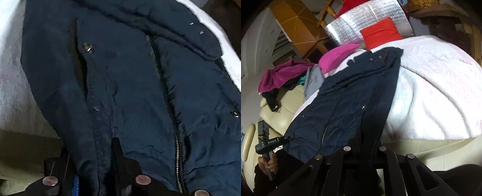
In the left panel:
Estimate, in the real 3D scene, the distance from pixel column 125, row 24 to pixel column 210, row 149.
20.5 cm
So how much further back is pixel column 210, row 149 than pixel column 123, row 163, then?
10.9 cm
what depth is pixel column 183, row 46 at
30.8 cm
